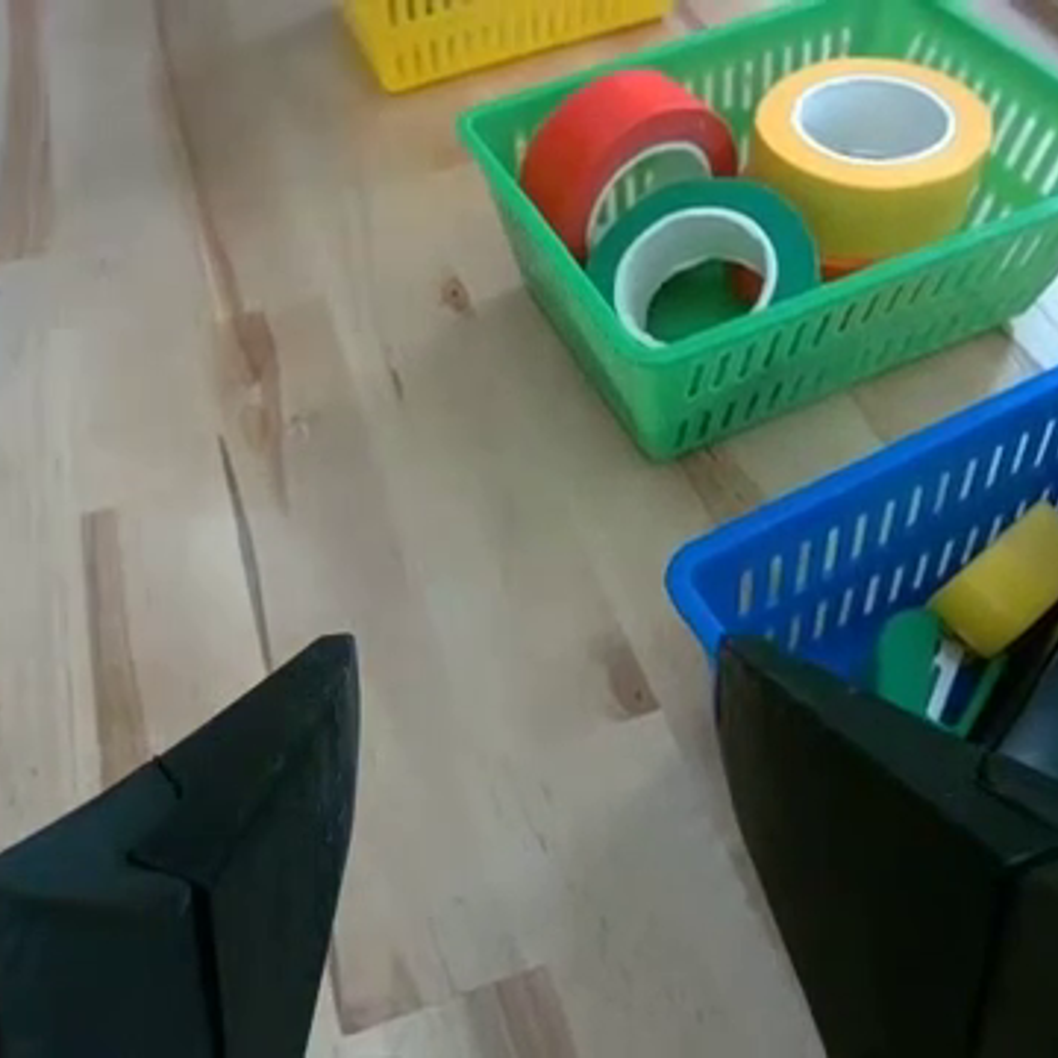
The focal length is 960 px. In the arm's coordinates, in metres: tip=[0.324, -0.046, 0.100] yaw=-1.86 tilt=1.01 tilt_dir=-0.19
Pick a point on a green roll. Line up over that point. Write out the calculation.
Green roll: at (712, 221)
Going straight down, the gripper lands at: (599, 935)
Offset right in the picture ~ 0.046 m
Offset up in the picture ~ 0.169 m
Picture right, in the arm's axes = (cos(yaw), sin(yaw)) = (cos(-1.86), sin(-1.86)) = (-0.285, -0.958)
Picture up, in the arm's axes = (-sin(yaw), cos(yaw)) = (0.958, -0.285)
Move = offset right * picture right + offset up * picture up = 0.046 * (-0.285, -0.958) + 0.169 * (0.958, -0.285) = (0.149, -0.092) m
Target = tip + move = (0.324, -0.046) + (0.149, -0.092) = (0.473, -0.138) m
Length of the move = sqrt(0.149**2 + (-0.092)**2) = 0.175 m
Already lined up (within 0.02 m)? 0.175 >= 0.02, so no
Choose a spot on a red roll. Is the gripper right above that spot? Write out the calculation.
Red roll: at (633, 119)
Going straight down, the gripper lands at: (599, 935)
Offset right in the picture ~ 0.027 m
Offset up in the picture ~ 0.189 m
Picture right, in the arm's axes = (cos(yaw), sin(yaw)) = (cos(-1.86), sin(-1.86)) = (-0.285, -0.958)
Picture up, in the arm's axes = (-sin(yaw), cos(yaw)) = (0.958, -0.285)
Move = offset right * picture right + offset up * picture up = 0.027 * (-0.285, -0.958) + 0.189 * (0.958, -0.285) = (0.173, -0.080) m
Target = tip + move = (0.324, -0.046) + (0.173, -0.080) = (0.497, -0.126) m
Length of the move = sqrt(0.173**2 + (-0.080)**2) = 0.191 m
Lined up (within 0.02 m)? 0.191 >= 0.02, so no
